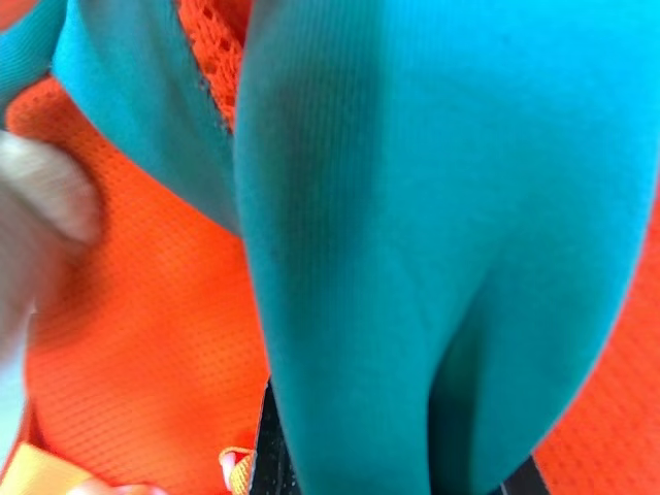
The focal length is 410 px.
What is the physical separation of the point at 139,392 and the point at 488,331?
9.8 centimetres

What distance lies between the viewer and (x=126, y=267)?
11.0cm

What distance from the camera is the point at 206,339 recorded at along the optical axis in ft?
0.35

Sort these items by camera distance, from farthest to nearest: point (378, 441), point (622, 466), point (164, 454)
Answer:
point (164, 454) > point (622, 466) > point (378, 441)

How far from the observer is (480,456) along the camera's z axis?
5.9cm

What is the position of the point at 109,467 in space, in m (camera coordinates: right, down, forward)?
(-0.062, 0.064, 0.116)

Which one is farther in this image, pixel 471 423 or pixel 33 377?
pixel 33 377

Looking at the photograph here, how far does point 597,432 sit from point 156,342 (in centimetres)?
10.6

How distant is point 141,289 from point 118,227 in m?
0.02

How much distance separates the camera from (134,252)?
109 millimetres

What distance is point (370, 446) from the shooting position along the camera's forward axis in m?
0.06

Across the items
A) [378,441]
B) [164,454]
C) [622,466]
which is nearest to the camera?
[378,441]

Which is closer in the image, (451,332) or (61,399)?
(451,332)

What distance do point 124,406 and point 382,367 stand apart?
3.62 inches

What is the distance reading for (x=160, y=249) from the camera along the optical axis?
10.6 cm

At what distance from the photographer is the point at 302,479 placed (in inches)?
2.37

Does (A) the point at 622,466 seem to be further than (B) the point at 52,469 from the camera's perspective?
No

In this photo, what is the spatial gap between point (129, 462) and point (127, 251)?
6.1 centimetres

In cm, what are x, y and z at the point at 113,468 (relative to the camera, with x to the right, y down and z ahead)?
(-6.1, 6.4, 11.6)

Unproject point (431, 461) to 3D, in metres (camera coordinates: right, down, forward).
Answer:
(0.016, 0.032, 0.061)

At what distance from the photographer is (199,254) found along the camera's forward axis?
104mm

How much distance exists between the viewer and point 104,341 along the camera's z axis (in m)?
0.12

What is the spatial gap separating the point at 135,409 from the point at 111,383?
0.01 meters
